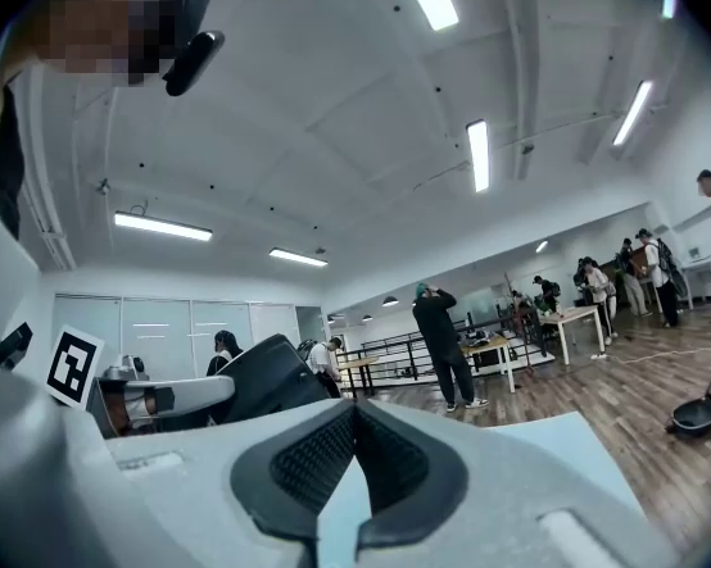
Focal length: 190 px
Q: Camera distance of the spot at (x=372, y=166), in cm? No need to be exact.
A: 276 centimeters.
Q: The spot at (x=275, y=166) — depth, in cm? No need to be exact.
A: 240 centimeters.
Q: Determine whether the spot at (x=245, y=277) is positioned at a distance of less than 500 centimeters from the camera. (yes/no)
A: Yes.
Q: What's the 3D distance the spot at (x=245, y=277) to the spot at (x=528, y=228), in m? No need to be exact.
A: 5.41 meters.
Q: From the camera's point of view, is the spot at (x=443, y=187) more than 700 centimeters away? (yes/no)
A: No.
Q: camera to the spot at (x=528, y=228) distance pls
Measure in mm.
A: 2772 millimeters.
